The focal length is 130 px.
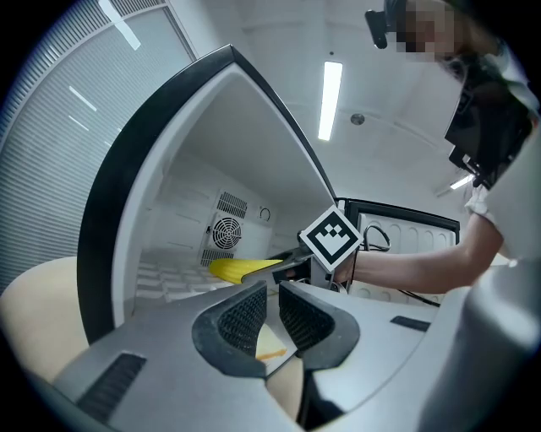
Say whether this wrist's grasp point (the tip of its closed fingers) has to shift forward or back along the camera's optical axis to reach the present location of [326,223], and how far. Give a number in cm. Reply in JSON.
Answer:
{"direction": "forward", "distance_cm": 5.4}

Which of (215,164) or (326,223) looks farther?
(215,164)

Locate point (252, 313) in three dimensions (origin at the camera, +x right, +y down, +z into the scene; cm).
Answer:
(-1.4, 7.2, 8.0)

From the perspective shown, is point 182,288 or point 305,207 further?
point 305,207

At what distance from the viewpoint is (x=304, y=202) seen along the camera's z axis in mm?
347

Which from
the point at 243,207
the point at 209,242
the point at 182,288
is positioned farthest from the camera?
the point at 243,207

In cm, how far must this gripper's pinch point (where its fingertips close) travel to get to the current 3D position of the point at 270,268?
7.8

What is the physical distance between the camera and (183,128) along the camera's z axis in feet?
0.199

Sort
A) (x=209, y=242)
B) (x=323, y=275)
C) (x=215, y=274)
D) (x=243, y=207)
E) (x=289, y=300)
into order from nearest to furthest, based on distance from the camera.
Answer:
(x=289, y=300) < (x=323, y=275) < (x=215, y=274) < (x=209, y=242) < (x=243, y=207)

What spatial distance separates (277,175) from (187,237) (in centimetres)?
22.5

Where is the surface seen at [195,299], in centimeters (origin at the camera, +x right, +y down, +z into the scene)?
(-4.8, 5.4, 6.6)

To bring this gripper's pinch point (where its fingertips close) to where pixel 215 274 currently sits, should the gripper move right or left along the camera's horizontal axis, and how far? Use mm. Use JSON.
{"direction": "left", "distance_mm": 105}

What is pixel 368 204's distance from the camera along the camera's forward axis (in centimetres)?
28.4

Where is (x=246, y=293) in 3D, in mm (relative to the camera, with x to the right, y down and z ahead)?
(-18, 54, 81)

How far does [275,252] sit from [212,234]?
0.206 m

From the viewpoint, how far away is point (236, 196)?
0.318m

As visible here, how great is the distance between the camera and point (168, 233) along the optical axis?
0.206 metres

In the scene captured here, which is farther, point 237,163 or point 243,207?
point 243,207

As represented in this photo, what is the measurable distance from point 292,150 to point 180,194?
22.2 centimetres

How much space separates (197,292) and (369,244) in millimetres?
346

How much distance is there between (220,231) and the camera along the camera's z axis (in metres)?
0.289

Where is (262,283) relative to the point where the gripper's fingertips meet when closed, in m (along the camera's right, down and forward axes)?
(-0.015, 0.002, -0.013)

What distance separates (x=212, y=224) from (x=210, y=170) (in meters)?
0.122

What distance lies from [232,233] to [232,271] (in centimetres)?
12.7

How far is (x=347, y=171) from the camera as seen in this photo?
242.7 cm

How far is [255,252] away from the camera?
379 mm

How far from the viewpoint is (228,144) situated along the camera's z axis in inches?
7.02
